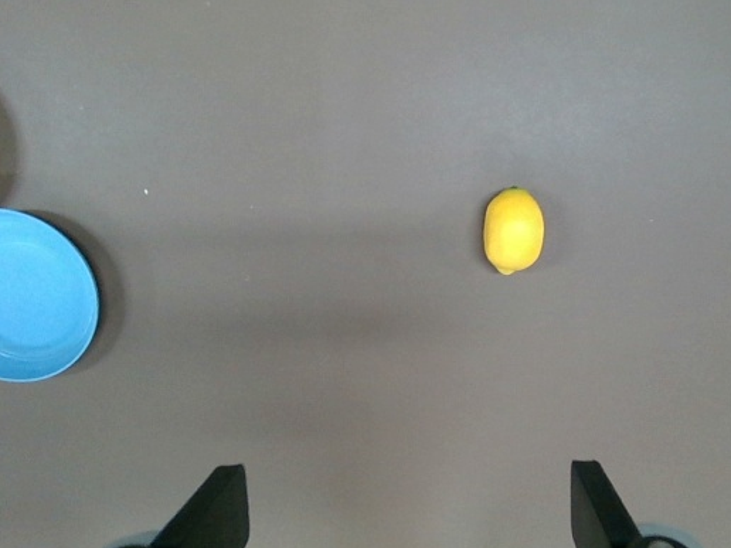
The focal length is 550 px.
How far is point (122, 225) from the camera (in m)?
0.612
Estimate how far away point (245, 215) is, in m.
0.606
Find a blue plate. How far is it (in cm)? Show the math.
Pixel: (31, 296)
Edges: (44, 221), (44, 378)
Size in pixels = 378 − 221 = 157 px
True size ≈ 18.3 cm
Distance from the camera = focal length × true size / size in pixels = 550 × 18.3 / 157 = 64.1 cm
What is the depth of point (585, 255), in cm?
60.9
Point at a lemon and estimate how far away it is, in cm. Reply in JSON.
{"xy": [514, 231], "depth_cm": 54.7}
